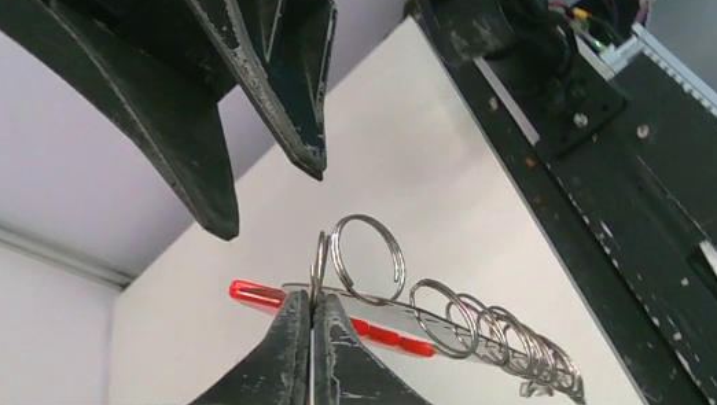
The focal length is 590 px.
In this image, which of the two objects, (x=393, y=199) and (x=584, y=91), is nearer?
(x=584, y=91)

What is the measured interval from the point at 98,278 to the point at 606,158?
874 mm

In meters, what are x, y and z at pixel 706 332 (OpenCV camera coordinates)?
(0.227, 0.086, 0.394)

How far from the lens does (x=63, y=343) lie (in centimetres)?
89.9

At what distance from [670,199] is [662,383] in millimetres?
134

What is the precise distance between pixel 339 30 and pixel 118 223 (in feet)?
1.607

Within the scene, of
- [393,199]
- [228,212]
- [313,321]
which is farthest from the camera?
[393,199]

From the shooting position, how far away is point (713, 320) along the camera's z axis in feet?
1.294

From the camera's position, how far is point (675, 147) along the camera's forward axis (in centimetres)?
46.3

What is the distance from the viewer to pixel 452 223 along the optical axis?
0.585 meters

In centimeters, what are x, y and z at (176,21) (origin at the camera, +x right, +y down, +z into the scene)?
(-6.8, -6.7, 21.9)

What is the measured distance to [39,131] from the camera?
83.2cm

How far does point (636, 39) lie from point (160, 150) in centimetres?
47.2

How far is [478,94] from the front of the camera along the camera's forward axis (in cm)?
63.7

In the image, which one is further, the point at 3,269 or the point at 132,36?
the point at 3,269

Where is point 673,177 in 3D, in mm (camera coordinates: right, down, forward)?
(233, -18, 454)

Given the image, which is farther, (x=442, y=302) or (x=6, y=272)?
(x=6, y=272)

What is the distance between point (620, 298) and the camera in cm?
44.9

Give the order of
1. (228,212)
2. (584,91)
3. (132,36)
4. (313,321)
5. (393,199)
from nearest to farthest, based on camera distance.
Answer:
(313,321) → (228,212) → (132,36) → (584,91) → (393,199)

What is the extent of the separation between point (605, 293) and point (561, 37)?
231 mm

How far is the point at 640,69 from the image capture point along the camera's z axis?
1.678 feet

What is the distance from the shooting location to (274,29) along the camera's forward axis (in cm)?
19.5

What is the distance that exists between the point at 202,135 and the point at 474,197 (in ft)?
1.321
